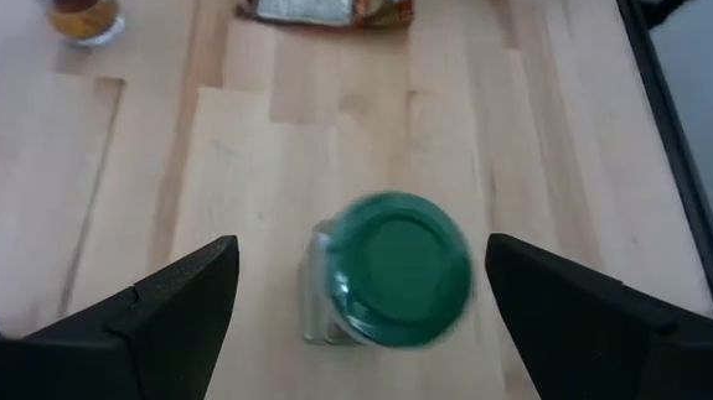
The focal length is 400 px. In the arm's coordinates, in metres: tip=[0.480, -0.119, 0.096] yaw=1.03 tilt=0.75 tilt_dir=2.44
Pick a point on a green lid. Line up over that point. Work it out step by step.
Green lid: pixel (404, 270)
Going straight down, the gripper lands at: (362, 253)
Gap right in the image ~ 0.012 m
Gap up in the image ~ -0.004 m
Image right, in the arm's axes = (cos(yaw), sin(yaw)) = (cos(1.03), sin(1.03)) = (0.515, 0.857)
Image up, in the arm's axes = (-sin(yaw), cos(yaw)) = (-0.857, 0.515)
Move = gap right * image right + gap up * image up = 0.012 * (0.515, 0.857) + (-0.004) * (-0.857, 0.515) = (0.010, 0.008) m
Target = tip + move = (0.480, -0.119) + (0.010, 0.008) = (0.490, -0.111) m
Distance to move = sqrt(0.010**2 + 0.008**2) = 0.013 m
Lined up before the move (within 0.02 m)? 0.013 < 0.02, so yes
